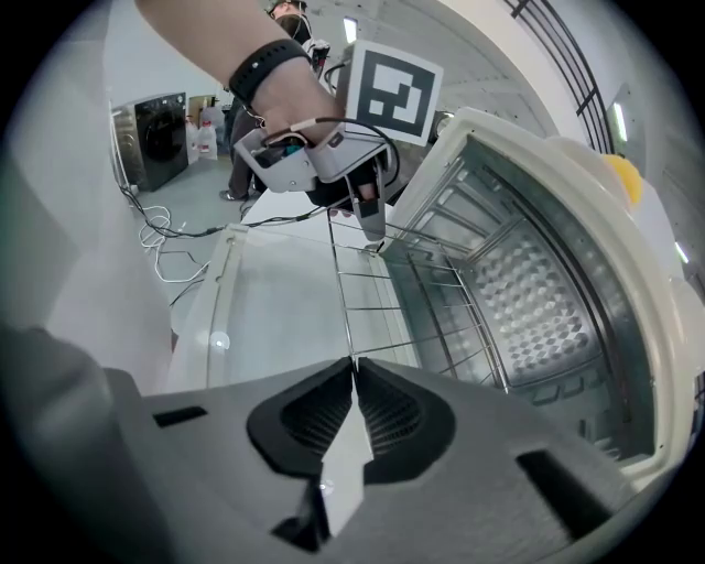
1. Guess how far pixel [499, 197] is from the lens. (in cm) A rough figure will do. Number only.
20
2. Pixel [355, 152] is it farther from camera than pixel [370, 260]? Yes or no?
no
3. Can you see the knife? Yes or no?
no
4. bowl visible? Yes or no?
no
